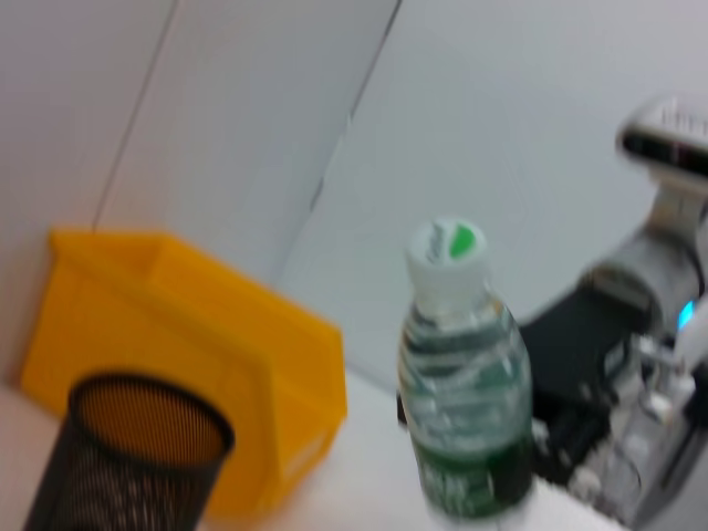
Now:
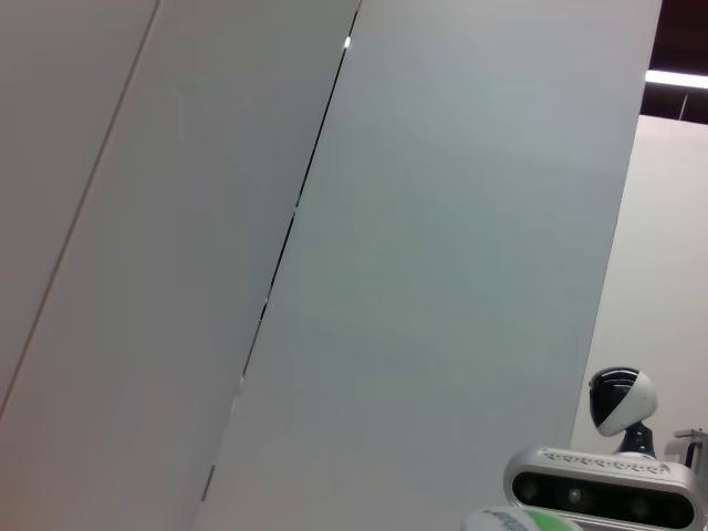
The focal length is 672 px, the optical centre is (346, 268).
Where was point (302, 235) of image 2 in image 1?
out of view
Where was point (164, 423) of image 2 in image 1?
[286, 129]
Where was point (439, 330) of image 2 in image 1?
[574, 77]
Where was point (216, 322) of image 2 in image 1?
[344, 35]
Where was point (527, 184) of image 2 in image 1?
out of view
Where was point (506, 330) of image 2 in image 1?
[648, 86]
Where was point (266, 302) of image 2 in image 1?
[393, 24]
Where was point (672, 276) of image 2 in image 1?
out of view
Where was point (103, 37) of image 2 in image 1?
out of view
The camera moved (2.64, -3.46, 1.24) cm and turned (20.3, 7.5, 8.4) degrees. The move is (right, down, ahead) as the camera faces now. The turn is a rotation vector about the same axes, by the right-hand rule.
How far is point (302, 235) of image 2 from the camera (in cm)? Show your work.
In image 1: out of view, so can't triangulate
Estimated depth ≈ 89.1 cm
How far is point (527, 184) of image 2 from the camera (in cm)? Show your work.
In image 1: out of view, so can't triangulate
Estimated depth ≈ 84.1 cm
